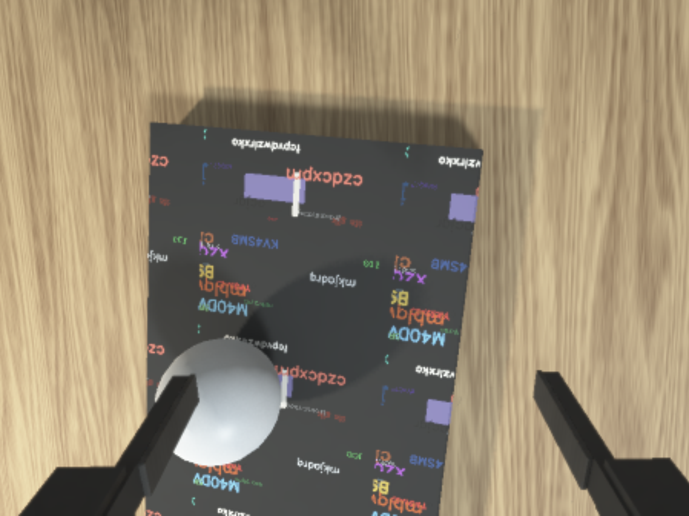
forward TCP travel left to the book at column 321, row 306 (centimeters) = 9.4
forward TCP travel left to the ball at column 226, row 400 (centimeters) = 4.6
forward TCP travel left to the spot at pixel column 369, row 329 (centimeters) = 8.8
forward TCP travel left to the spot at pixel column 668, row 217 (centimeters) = 8.9
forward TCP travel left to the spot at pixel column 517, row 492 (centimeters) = 7.2
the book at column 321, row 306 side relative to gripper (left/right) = left
